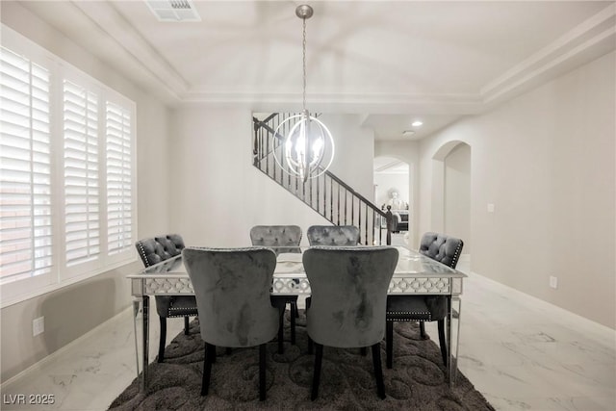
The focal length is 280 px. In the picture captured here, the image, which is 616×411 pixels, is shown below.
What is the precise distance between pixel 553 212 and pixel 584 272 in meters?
0.70

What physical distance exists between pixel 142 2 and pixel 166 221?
2.70 m

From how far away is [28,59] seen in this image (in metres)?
1.92

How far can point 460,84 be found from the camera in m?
3.61

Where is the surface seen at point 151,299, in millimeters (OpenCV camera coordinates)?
(-1948, 1175, 3445)

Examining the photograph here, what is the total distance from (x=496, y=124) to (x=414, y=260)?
122 inches

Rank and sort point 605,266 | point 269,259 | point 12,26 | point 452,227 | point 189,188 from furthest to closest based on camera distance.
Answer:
point 452,227
point 189,188
point 605,266
point 12,26
point 269,259

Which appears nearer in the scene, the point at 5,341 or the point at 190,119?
the point at 5,341

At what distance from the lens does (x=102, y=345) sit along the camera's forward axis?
2354mm

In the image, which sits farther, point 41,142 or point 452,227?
point 452,227

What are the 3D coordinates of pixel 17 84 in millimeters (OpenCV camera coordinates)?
(-1930, -807, 1840)

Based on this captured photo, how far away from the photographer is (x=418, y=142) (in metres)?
6.54

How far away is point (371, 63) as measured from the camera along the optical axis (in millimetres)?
3043

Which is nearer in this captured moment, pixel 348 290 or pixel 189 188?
pixel 348 290

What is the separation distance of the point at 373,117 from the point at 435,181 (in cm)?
221

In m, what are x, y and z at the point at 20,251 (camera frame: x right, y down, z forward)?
(-1.92, 0.31, 1.85)

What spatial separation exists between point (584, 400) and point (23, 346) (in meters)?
3.71

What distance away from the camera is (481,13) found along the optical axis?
2.24 m

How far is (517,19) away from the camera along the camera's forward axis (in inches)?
91.2

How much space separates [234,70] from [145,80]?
3.26 ft

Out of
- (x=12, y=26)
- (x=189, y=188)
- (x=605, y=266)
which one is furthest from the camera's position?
(x=189, y=188)

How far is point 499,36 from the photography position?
2.55 meters

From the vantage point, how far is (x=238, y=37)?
2.57m
